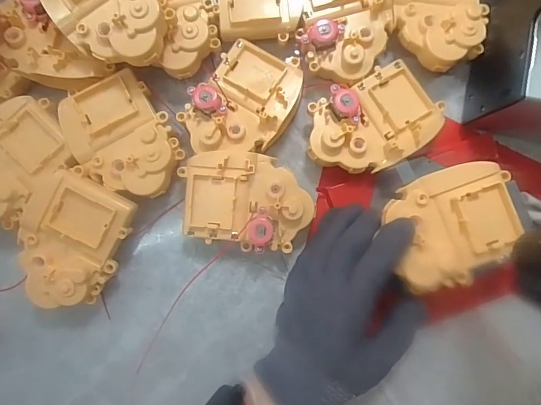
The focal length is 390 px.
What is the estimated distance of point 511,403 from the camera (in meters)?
0.314

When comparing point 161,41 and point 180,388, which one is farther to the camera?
point 180,388

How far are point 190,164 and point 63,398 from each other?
0.214 meters

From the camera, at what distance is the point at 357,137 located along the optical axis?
299 millimetres

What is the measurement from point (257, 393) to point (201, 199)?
0.144 meters

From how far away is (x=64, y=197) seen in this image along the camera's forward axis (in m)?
0.279

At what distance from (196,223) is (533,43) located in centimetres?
25.4

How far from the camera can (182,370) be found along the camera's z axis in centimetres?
31.5

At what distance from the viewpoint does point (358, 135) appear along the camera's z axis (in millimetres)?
300

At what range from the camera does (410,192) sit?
271 millimetres

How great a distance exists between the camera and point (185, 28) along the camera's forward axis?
29.1cm

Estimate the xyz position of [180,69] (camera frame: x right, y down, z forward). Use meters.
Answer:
(-0.069, -0.102, 0.294)

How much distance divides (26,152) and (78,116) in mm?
47

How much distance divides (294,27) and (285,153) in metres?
0.100

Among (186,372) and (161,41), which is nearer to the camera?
(161,41)

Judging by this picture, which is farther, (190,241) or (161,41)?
(190,241)

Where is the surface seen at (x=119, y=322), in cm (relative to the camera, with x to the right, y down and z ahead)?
(-12.3, 9.7, 31.8)

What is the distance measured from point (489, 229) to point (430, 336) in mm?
102

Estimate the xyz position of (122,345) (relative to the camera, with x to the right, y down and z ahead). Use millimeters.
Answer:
(-119, 115, 317)

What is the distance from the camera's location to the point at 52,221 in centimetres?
28.0

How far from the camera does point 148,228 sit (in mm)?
320
